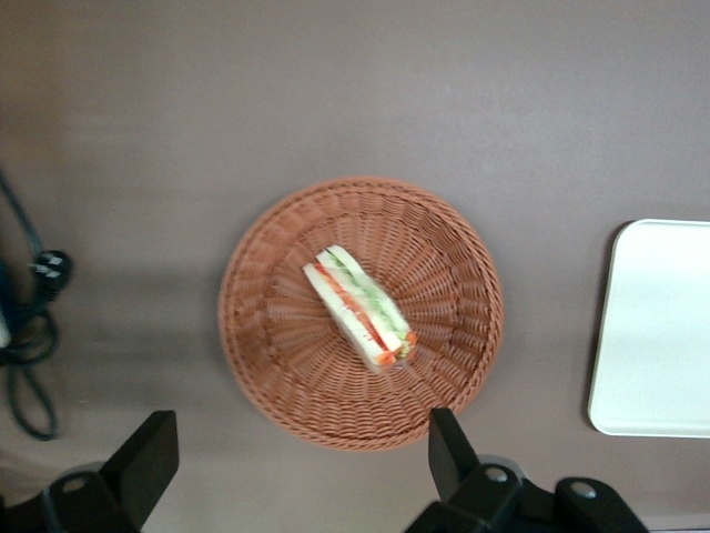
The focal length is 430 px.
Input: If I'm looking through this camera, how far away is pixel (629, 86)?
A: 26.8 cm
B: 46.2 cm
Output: B
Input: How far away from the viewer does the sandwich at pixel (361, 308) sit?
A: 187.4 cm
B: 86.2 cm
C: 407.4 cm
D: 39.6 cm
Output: D
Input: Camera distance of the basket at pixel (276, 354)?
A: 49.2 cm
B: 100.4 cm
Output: A
